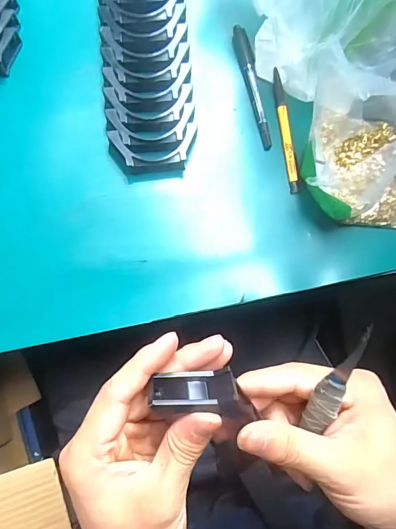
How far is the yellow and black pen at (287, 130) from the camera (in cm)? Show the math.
Opposite edges: (274, 67), (296, 193)
Actual size across the view ≈ 13.9 cm
Size in pixels = √((296 - 274)² + (193 - 67)²) = 128 px
Focal length ≈ 390 px
Depth = focal length · actual size / size in pixels = 390 · 13.9 / 128 = 42.4 cm
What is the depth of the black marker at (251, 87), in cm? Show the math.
Opposite edges: (236, 25), (271, 145)
Actual size across the view ≈ 13.6 cm
Size in pixels = √((271 - 236)² + (145 - 25)²) = 125 px
Depth = focal length · actual size / size in pixels = 390 · 13.6 / 125 = 42.4 cm
